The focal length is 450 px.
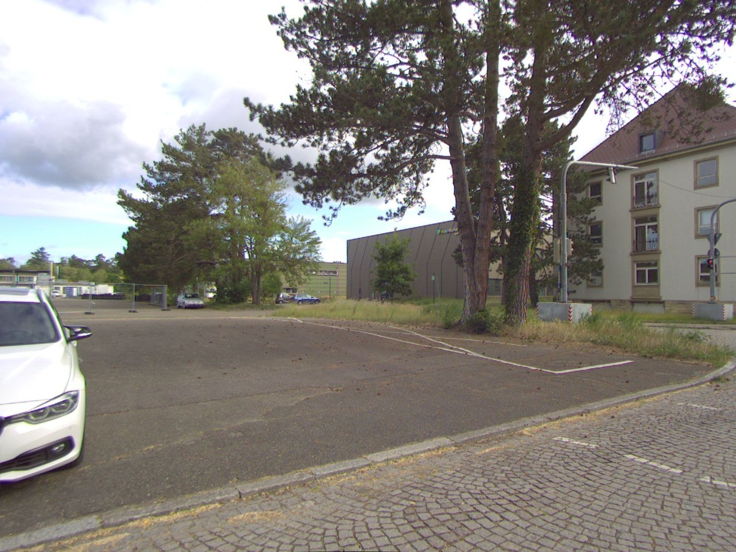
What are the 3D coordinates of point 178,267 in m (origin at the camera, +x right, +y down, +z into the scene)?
(-21.17, -0.87, 49.81)

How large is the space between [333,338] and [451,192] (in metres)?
7.09

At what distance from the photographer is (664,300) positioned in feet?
119

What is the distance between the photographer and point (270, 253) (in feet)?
134

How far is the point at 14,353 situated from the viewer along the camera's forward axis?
3.79m

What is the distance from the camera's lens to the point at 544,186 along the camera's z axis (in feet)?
121

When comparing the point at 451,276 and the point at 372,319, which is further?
the point at 451,276

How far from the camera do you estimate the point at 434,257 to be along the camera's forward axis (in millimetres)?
58590

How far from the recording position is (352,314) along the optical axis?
70.4ft

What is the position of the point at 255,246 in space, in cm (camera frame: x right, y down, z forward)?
(-981, -247, 3924)

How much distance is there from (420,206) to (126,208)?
34663 millimetres

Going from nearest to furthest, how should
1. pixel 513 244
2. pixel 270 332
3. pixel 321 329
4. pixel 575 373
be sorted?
pixel 575 373 → pixel 270 332 → pixel 321 329 → pixel 513 244

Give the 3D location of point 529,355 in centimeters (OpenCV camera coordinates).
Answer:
(353, 169, 1003)

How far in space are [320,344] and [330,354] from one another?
4.58ft

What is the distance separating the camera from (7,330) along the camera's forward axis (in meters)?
4.52

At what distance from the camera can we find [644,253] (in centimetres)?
3739

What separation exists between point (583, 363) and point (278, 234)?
36.9 metres

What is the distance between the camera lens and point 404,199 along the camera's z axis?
20.7 metres

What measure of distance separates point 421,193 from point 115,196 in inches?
1355

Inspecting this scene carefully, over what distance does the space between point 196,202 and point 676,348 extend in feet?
142

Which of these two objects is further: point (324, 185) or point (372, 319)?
point (372, 319)

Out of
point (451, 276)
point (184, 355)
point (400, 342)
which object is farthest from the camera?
point (451, 276)

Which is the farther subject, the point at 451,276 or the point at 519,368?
the point at 451,276
